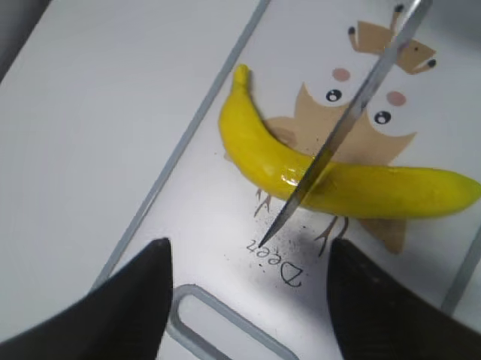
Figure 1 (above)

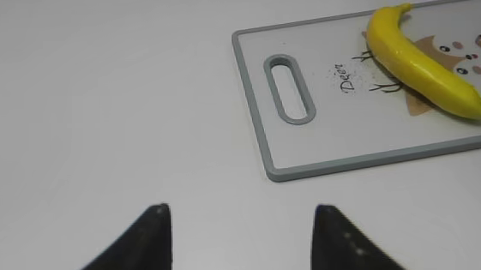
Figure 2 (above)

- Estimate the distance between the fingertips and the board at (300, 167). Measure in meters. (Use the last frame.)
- about 0.283m
